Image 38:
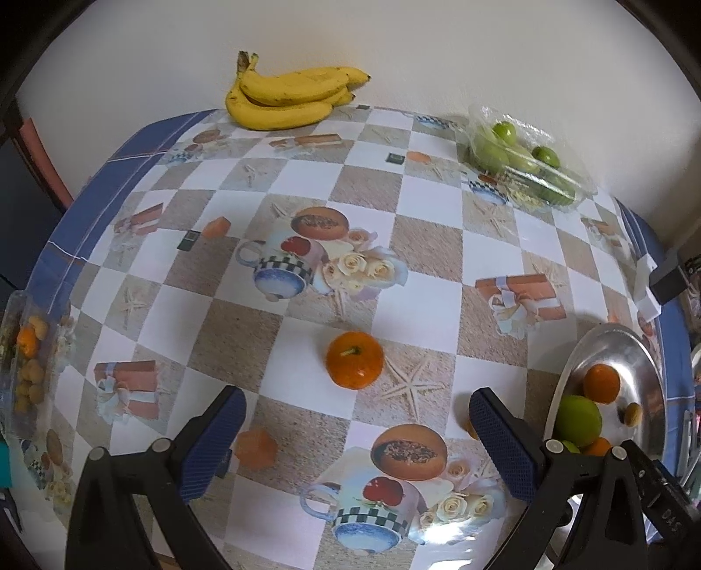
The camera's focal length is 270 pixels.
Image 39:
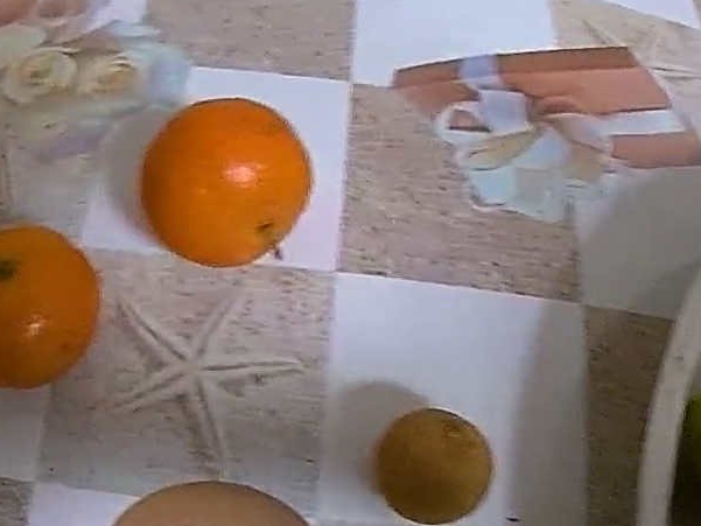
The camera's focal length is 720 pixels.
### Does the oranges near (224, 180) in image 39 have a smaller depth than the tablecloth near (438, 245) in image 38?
yes

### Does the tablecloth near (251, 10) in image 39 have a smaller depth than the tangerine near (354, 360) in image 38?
no

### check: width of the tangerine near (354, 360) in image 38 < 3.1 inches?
yes

